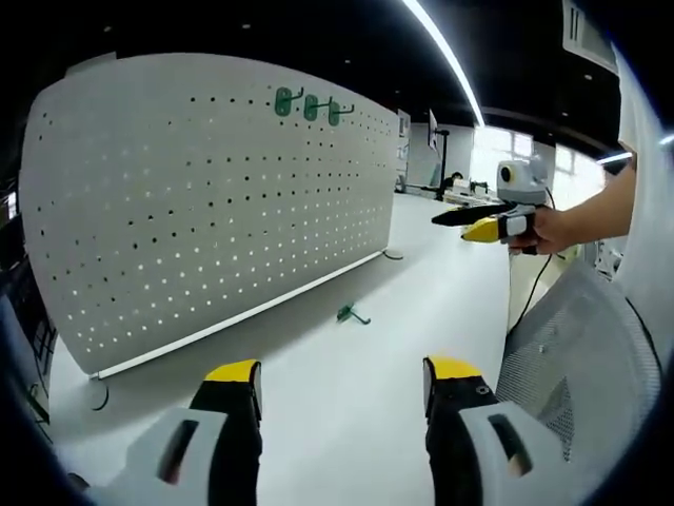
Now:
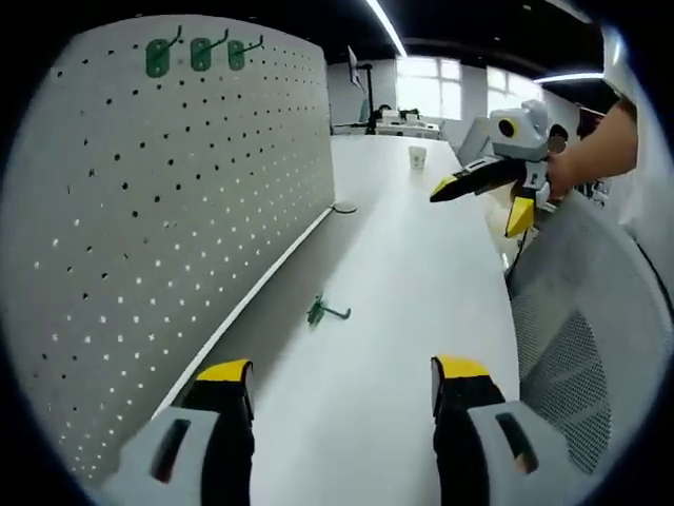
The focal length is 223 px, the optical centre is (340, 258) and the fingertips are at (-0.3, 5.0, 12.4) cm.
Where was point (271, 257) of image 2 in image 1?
[315, 273]
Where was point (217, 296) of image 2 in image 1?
[264, 283]
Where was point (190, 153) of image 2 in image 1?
[278, 175]
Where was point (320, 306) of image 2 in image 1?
[350, 311]
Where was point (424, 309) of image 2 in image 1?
[431, 333]
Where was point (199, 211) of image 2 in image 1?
[270, 218]
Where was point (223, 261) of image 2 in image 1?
[277, 261]
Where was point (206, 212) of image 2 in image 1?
[276, 221]
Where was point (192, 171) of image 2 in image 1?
[275, 188]
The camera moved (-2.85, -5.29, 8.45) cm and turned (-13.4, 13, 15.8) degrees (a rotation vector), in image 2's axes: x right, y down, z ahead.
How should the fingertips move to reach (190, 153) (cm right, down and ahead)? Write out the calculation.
Same point in image 1: (278, 175)
Lens distortion: too large to triangulate
Depth by eye ~ 16.0 cm
Right of the camera ~ -14.4 cm
Down from the camera ~ -10.0 cm
Offset = (right, down, depth) - fingertips = (-14.4, -10.0, 16.0) - (-0.3, 5.0, 12.4) = (-14.1, -15.0, 3.6) cm
Between the fingers? no
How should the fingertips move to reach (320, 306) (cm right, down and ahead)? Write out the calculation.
Same point in image 1: (350, 311)
Lens distortion: small
With the camera's turn undone = (350, 311) rotated by (13.4, -13, -15.8) degrees = (307, 261)
Shift in y = 261 - 306 = -45 px
Pixels from centre = 261 - 258 = 3 px
Depth = (focal length * move down - pixels from centre * move ahead) / shift = (223 * (-5.29) - 3 * 8.45) / (-45) = (-1179.67 - 25.35) / (-45) = -1205.02 / (-45) = 26.8 cm
Right of the camera ~ -2.4 cm
Down from the camera ~ 6.0 cm
Offset = (right, down, depth) - fingertips = (-2.4, 6.0, 26.8) - (-0.3, 5.0, 12.4) = (-2.1, 1.0, 14.4) cm
Between the fingers? no
